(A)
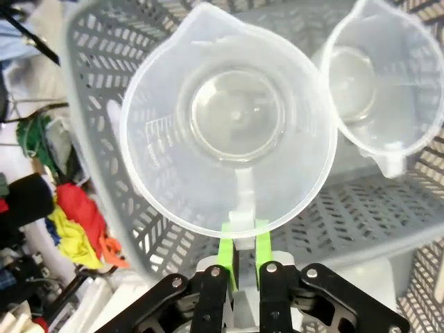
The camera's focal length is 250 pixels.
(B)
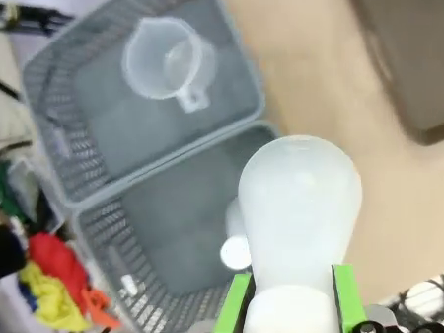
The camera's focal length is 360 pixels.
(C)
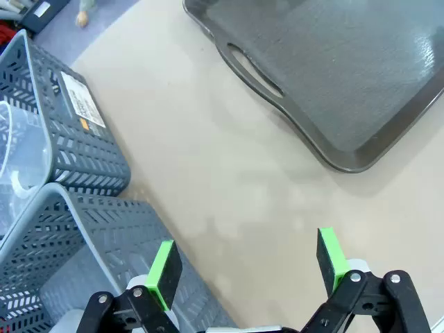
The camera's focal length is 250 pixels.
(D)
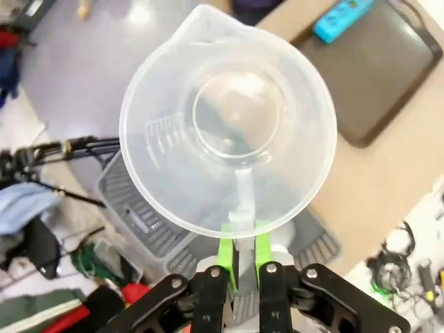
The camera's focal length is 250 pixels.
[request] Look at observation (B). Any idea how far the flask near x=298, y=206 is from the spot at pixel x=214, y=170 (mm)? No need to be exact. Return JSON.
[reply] {"answer_mm": 374}
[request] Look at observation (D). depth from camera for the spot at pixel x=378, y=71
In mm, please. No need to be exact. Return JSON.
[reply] {"answer_mm": 480}
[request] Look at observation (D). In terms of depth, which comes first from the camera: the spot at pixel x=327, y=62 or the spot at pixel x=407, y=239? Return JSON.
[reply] {"answer": "spot at pixel x=327, y=62"}
